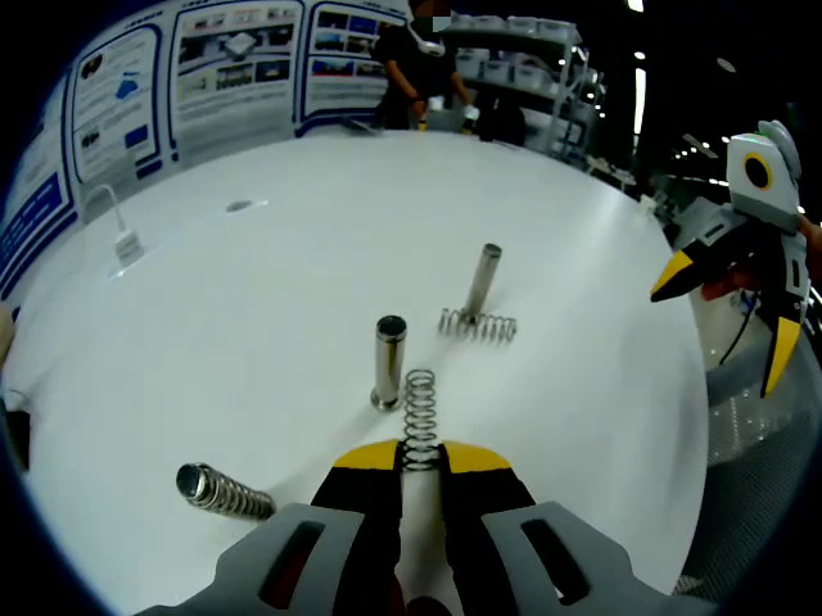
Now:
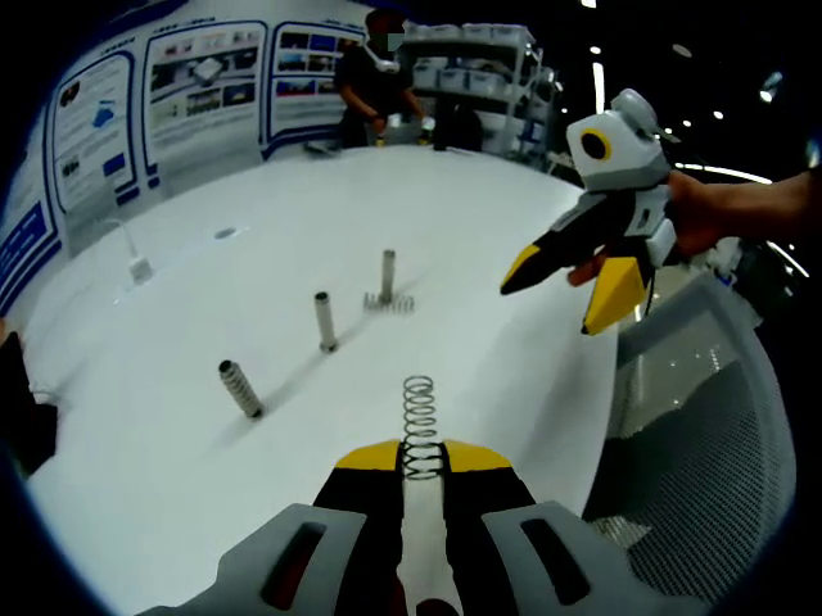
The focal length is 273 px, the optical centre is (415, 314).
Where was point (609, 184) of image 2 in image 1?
[760, 213]
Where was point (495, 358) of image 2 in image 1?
[612, 419]
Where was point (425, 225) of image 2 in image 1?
[496, 217]
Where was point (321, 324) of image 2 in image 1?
[381, 374]
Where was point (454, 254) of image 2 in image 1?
[539, 259]
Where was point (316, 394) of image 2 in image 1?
hidden
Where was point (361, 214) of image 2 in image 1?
[415, 196]
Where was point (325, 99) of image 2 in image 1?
[363, 81]
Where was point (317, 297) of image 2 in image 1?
[380, 327]
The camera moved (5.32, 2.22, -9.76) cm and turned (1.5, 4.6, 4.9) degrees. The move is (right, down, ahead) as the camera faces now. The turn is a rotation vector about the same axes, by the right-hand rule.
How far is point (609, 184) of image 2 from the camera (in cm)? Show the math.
Same point in image 1: (760, 213)
Lens distortion: too large to triangulate
Depth by eye ≈ 15.7 cm
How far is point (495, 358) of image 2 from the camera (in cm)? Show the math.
Same point in image 1: (612, 419)
Lens distortion: too large to triangulate
Depth by eye ≈ 24.6 cm
